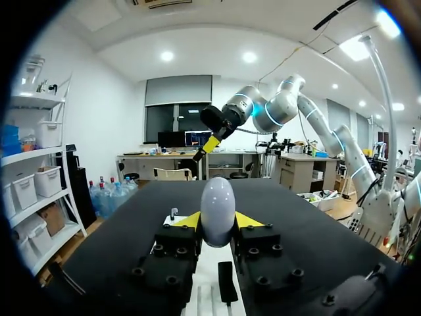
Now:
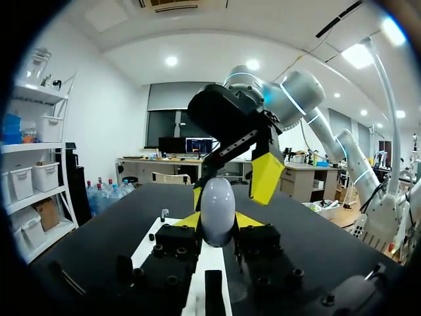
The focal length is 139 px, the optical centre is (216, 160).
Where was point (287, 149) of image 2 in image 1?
[285, 140]
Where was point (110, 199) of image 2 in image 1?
[113, 197]
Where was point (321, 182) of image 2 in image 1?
[321, 173]
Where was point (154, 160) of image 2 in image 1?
[155, 156]
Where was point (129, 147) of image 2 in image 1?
[129, 143]
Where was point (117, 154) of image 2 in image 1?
[117, 152]
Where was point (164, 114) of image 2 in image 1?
[162, 109]
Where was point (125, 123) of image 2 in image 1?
[123, 120]
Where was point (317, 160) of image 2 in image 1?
[316, 151]
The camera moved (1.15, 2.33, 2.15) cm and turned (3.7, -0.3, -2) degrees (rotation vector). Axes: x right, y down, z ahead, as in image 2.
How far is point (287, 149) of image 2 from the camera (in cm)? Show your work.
Match in image 1: (285, 140)
Lens distortion: too large to triangulate
Depth by eye ~ 191.3 cm
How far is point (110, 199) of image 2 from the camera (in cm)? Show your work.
Match in image 1: (113, 197)
Lens distortion: too large to triangulate
Depth by eye ~ 121.8 cm
